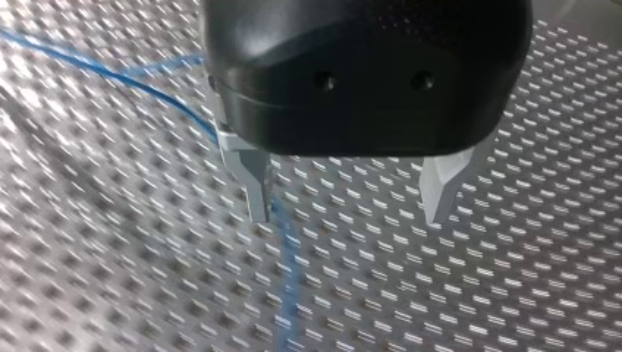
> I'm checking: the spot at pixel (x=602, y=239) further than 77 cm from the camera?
No
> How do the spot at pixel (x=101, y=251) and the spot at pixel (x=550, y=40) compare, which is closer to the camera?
The spot at pixel (x=101, y=251) is nearer the lens.
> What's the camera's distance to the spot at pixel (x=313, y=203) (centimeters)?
It's 31.2 cm away.
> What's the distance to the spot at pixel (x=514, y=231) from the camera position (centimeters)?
Looks like 32.4 cm.
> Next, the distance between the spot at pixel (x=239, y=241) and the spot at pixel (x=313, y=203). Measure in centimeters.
roughly 5.7 cm
